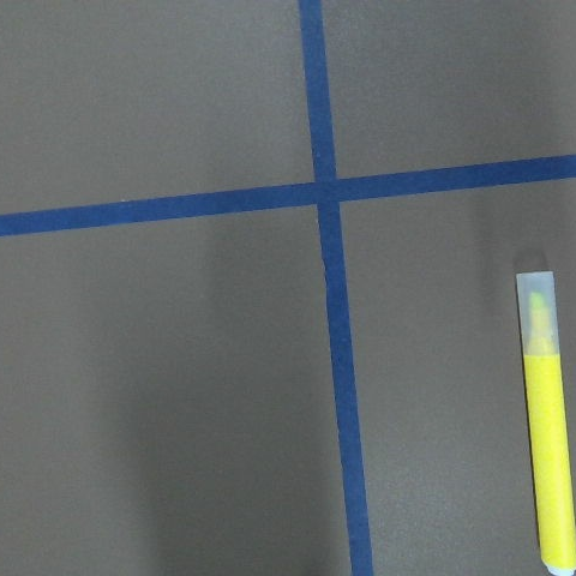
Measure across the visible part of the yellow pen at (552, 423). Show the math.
True span ≈ 1.5 cm
Edge pixels: (530, 425), (565, 422)
Span in pixels = sqrt((565 - 530)^2 + (425 - 422)^2) = 35 px
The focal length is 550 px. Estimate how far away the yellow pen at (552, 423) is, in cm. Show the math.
Distance from the camera = focal length * true span / span in pixels = 550 * 1.5 / 35 = 23.6 cm
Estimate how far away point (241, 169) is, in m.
0.252
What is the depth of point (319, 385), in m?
0.256
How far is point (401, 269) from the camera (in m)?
0.250
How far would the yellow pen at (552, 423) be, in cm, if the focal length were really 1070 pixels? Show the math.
Distance from the camera = focal length * true span / span in pixels = 1070 * 1.5 / 35 = 45.9 cm
